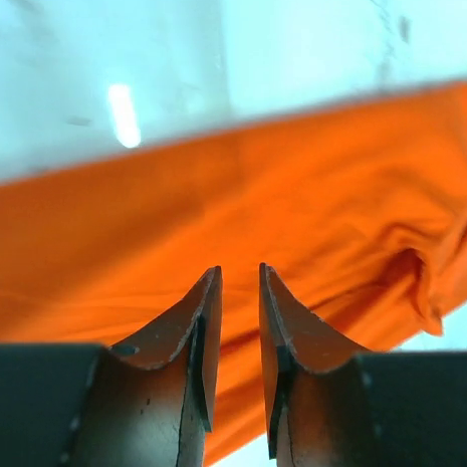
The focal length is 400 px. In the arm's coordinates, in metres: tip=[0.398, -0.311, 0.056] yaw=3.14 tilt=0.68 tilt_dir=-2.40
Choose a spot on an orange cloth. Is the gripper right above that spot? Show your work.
Orange cloth: pixel (390, 208)
Going straight down, the gripper lands at: (195, 237)
Offset right in the image ≈ 0.128 m
Offset up in the image ≈ -0.012 m (measured in the arm's xy plane; from this camera angle, the point appears above the landing spot)
Image right, in the arm's axes = (cos(yaw), sin(yaw)) = (cos(3.14), sin(3.14)) = (-1.000, 0.002)
Image up, in the arm's axes = (-sin(yaw), cos(yaw)) = (-0.002, -1.000)
Move = offset right × image right + offset up × image up = 0.128 × (-1.000, 0.002) + (-0.012) × (-0.002, -1.000) = (-0.128, 0.012) m
Goal = tip + move = (0.398, -0.311) + (-0.128, 0.012) = (0.270, -0.299) m
Distance to move = √((-0.128)² + 0.012²) = 0.129 m
Lined up (within 0.02 m)? 0.129 ≥ 0.02, so no
